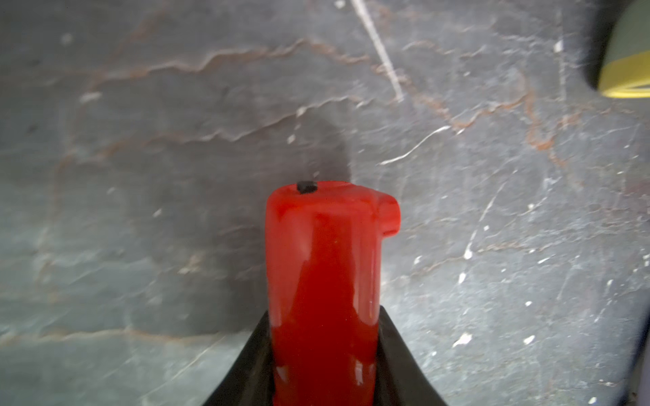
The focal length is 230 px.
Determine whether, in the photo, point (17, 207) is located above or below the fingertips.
above
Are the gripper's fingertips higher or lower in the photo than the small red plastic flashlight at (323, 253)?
lower
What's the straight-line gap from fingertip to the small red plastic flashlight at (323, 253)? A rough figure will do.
approx. 2 in
